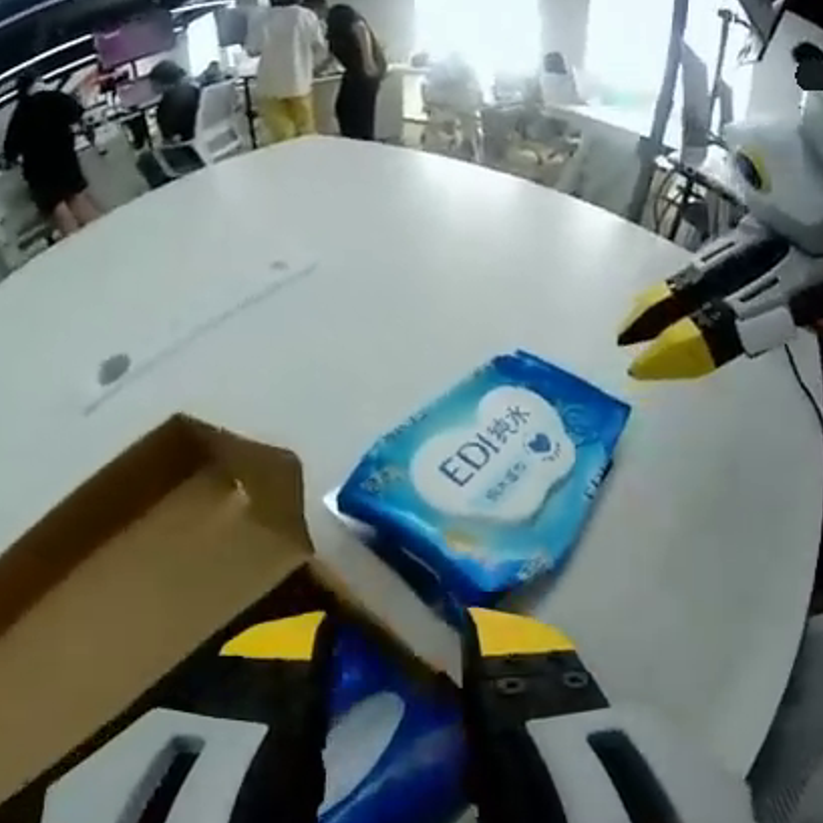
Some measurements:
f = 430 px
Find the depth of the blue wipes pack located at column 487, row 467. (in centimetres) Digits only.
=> 23.4
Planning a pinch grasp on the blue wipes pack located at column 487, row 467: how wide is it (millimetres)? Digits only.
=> 118
